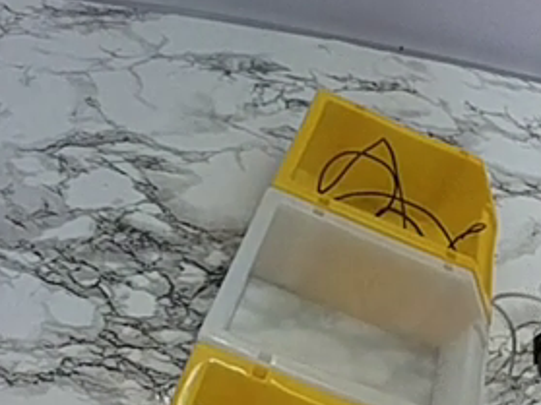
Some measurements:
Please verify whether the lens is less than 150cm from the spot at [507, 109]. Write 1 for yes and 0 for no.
1
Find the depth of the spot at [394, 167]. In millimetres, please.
Roughly 499mm.
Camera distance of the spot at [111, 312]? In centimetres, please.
Roughly 40.7cm from the viewpoint.
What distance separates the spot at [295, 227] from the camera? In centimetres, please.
The camera is 41.1cm from the spot at [295, 227].
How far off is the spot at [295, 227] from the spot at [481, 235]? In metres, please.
roughly 0.162m
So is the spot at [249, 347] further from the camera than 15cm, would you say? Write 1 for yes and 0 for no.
1
